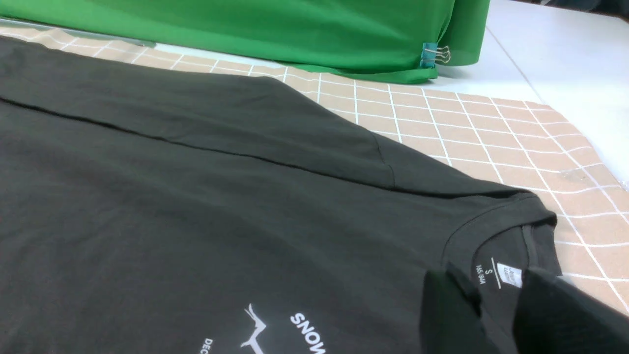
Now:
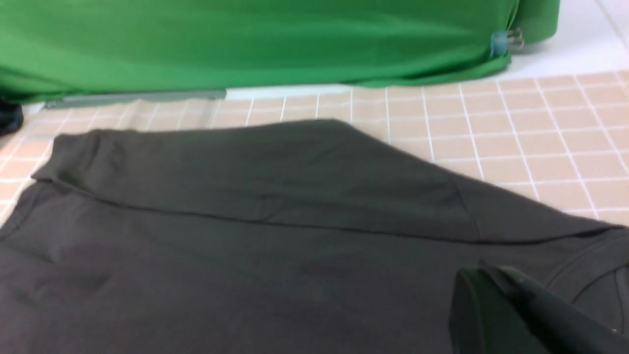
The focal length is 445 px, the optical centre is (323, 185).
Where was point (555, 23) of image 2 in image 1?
[477, 55]
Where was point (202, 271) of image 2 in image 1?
[81, 165]
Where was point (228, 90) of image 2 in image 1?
[158, 44]
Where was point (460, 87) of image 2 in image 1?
[388, 86]
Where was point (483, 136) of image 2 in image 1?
[405, 120]
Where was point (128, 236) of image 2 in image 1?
[0, 124]
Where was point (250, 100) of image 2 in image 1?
[180, 54]
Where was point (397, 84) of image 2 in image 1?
[332, 73]
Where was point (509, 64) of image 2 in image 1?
[434, 79]
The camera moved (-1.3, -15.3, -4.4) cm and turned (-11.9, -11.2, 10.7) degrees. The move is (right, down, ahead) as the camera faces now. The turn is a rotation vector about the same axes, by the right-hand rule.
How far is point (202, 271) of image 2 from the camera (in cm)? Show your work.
In image 1: (81, 165)
Lens distortion: small
Corrected for the turn = (81, 165) rotated by (11.9, 11.2, -10.7) degrees = (172, 111)
Shift in y = 111 - 271 = -160 px
Pixels from centre = 111 - 185 = -74 px
Depth = (focal length * move down - pixels from centre * move ahead) / shift = (445 * (-15.3) - (-74) * (-4.4)) / (-160) = (-6808.5 - 325.6) / (-160) = -7134.1 / (-160) = 44.6 cm
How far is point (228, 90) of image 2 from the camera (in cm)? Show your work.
In image 1: (158, 44)
Lens distortion: small
Corrected for the turn = (158, 44) rotated by (11.9, 11.2, -10.7) degrees = (210, -27)
Shift in y = -27 - 90 = -117 px
Pixels from centre = -27 - 185 = -212 px
Depth = (focal length * move down - pixels from centre * move ahead) / shift = (445 * (-15.3) - (-212) * (-4.4)) / (-117) = (-6808.5 - 932.8) / (-117) = -7741.3 / (-117) = 66.2 cm
